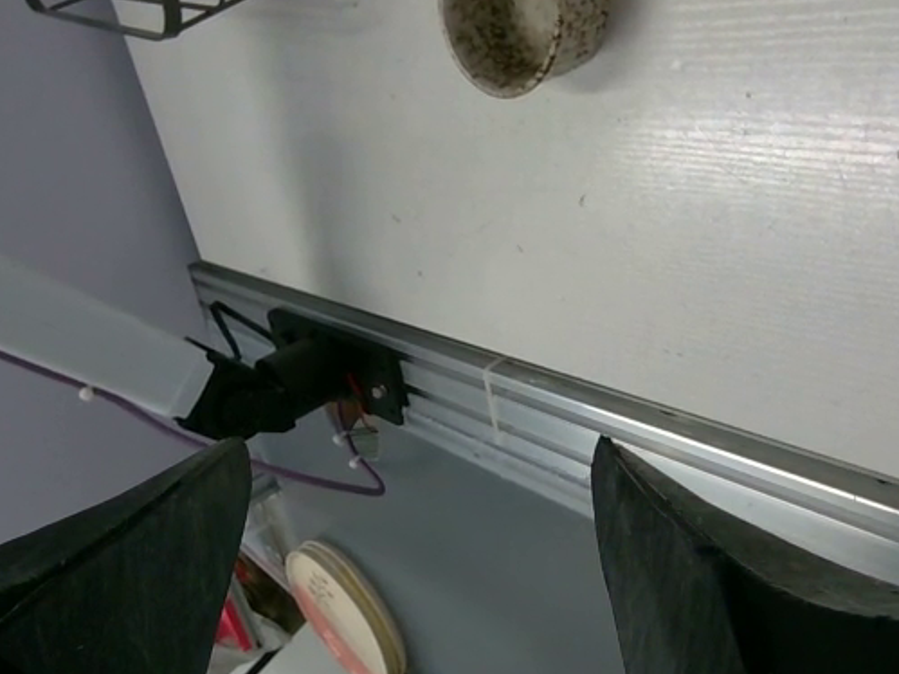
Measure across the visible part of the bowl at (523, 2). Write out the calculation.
Physical size ≈ 7.5 cm
Opposite edges: (444, 18), (608, 18)
Size in the image = 608 - 444 = 164 px
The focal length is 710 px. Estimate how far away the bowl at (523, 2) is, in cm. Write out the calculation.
Depth = focal length * physical size / size in the image = 710 * 7.5 / 164 = 32.5 cm
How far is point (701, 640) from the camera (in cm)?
8.4
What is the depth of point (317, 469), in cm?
81.1
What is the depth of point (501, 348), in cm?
46.6
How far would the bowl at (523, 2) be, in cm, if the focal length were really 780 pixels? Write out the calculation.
Depth = focal length * physical size / size in the image = 780 * 7.5 / 164 = 35.7 cm
